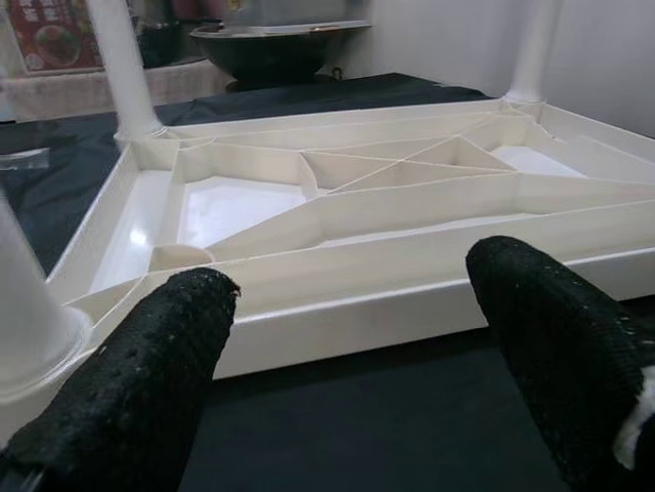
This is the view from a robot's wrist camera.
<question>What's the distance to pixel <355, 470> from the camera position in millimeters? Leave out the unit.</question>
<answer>155</answer>
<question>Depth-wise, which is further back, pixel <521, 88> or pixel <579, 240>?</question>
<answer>pixel <521, 88></answer>
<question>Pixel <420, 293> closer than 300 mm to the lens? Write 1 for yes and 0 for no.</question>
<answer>1</answer>
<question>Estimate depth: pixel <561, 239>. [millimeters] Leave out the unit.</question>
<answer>221</answer>
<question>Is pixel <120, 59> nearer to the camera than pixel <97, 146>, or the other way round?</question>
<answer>pixel <120, 59></answer>
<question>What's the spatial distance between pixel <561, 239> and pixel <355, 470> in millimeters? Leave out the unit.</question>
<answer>157</answer>
